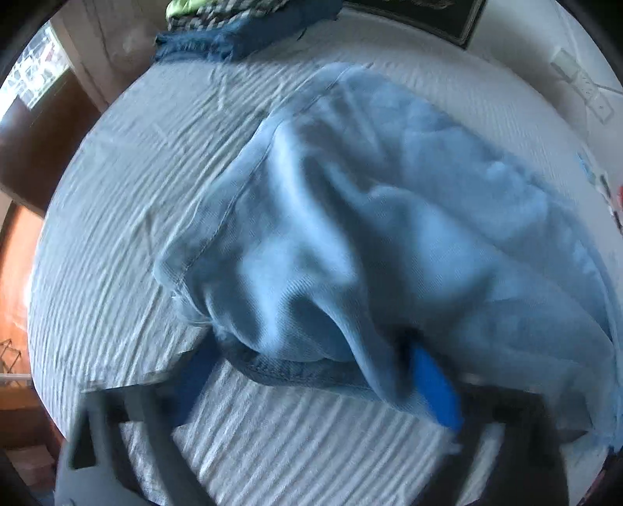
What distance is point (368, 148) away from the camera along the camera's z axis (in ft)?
0.446

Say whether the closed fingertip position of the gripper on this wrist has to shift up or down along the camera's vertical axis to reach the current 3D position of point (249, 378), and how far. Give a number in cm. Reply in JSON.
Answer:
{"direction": "down", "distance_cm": 2.3}

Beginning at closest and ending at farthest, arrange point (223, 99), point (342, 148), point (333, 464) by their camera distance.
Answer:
point (333, 464) → point (342, 148) → point (223, 99)

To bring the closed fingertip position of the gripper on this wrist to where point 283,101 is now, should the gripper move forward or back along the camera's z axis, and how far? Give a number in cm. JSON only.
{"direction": "forward", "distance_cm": 2.4}

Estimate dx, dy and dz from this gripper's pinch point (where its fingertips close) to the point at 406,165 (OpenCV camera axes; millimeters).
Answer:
(62, -96, 4)

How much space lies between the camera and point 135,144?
151 millimetres

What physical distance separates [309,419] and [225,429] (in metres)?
0.045

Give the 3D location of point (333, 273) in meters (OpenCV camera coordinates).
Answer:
(0.010, 0.005, 0.099)

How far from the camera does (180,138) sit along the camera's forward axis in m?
0.149

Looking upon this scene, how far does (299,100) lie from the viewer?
0.493 ft

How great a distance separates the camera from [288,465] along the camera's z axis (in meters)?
0.091

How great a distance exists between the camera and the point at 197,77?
175mm

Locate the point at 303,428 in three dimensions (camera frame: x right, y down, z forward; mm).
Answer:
(-3, 83, 98)

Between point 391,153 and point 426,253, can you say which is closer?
point 426,253

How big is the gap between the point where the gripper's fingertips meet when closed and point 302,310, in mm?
38

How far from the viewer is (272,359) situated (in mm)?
101

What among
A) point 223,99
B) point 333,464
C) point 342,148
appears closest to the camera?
point 333,464

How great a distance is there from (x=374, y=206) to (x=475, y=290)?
7.1 centimetres

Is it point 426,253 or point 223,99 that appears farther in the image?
point 223,99

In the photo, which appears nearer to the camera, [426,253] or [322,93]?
[426,253]

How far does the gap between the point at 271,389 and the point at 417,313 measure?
81 mm

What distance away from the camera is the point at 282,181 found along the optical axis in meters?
0.122

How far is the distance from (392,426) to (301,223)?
0.375ft

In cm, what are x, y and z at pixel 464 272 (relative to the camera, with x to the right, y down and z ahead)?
(7.8, 0.6, 10.3)

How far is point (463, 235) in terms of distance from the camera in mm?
107

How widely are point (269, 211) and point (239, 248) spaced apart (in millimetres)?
25

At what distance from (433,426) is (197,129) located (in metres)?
0.254
